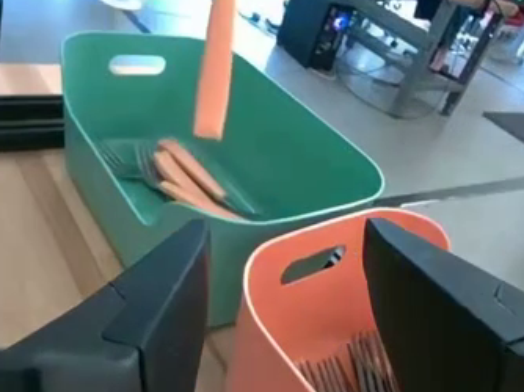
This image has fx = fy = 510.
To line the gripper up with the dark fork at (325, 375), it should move 4.1 centimeters right and 20.9 centimeters down.
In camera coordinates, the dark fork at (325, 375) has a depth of 35.5 centimeters.
